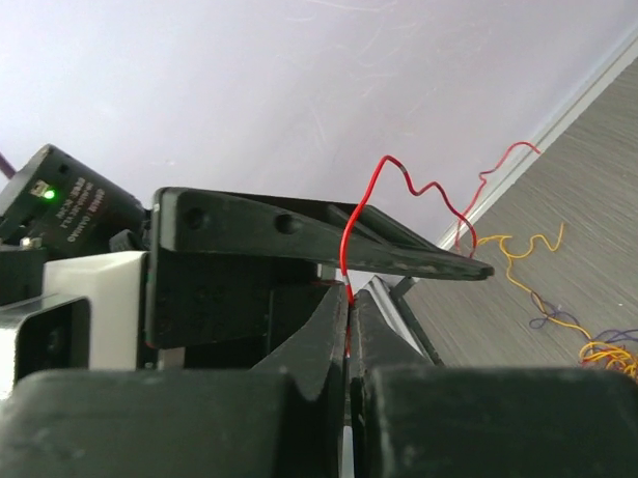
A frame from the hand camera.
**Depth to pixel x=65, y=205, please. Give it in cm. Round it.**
approximately 21 cm

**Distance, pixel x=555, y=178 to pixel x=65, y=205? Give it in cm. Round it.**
approximately 63 cm

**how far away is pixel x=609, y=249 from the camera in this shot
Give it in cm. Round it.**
approximately 52 cm

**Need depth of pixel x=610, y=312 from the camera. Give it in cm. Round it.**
approximately 48 cm

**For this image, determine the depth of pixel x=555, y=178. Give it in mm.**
approximately 631 mm

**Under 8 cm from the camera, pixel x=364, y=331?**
nope

